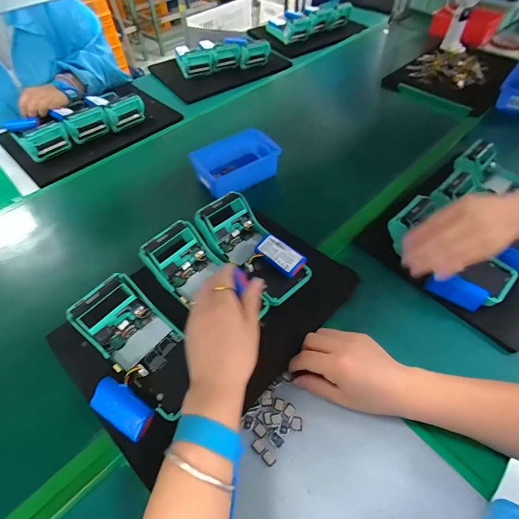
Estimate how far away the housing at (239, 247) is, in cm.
42.7
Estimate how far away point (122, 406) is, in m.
0.316
